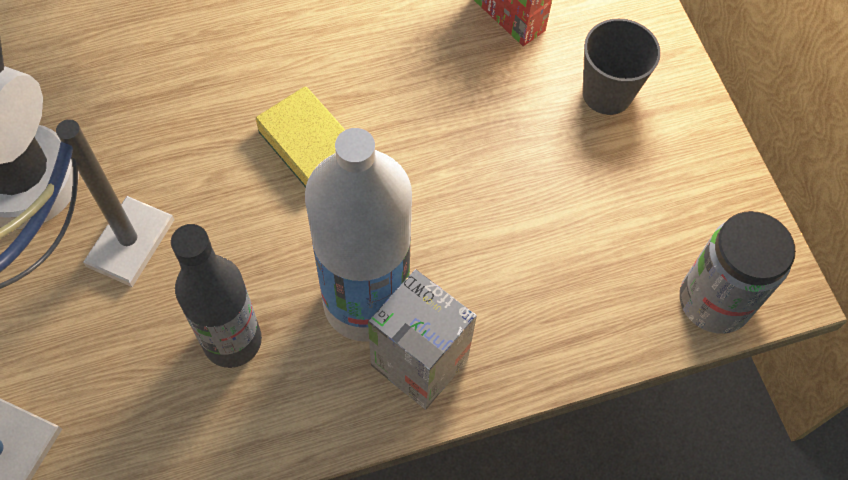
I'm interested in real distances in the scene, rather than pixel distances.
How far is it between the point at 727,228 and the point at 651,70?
0.222 metres

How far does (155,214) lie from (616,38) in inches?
21.15

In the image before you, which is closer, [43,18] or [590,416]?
[43,18]

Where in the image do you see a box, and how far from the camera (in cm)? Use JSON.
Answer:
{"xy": [420, 338], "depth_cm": 88.4}

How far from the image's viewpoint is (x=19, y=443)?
945 millimetres

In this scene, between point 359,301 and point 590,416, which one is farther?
point 590,416

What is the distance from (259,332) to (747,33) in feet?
2.959

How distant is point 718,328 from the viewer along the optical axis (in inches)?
39.73

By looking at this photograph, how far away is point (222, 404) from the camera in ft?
3.222

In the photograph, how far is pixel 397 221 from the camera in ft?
2.654

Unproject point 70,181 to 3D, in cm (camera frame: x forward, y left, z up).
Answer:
(105.8, 37.3, 6.2)

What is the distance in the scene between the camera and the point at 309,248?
3.468 ft

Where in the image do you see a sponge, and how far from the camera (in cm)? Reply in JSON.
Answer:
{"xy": [300, 132], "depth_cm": 108.4}

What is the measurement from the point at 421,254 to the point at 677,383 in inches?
33.21

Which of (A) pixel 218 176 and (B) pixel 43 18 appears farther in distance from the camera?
(B) pixel 43 18

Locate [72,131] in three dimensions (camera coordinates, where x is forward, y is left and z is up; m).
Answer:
(0.849, 0.298, 0.092)

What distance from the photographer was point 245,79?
114.7cm

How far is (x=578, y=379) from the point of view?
100.2 cm

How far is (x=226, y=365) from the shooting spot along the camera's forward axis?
99.2cm
